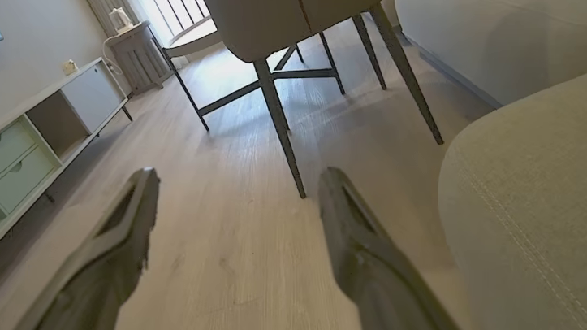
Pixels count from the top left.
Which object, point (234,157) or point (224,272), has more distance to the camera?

point (234,157)

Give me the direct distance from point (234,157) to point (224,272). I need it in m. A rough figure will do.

0.6

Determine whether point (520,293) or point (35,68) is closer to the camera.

point (520,293)

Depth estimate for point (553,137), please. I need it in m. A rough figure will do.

0.4

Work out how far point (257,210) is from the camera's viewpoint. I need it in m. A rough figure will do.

1.2

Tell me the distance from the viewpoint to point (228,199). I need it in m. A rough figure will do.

1.3

